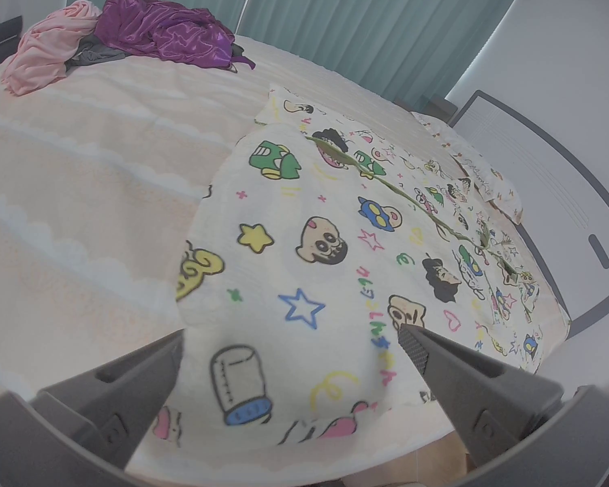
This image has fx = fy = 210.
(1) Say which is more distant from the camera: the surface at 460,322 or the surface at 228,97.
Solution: The surface at 228,97 is further.
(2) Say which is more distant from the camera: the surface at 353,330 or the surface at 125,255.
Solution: The surface at 353,330 is further.
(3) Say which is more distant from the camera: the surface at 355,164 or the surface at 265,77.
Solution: The surface at 265,77 is further.
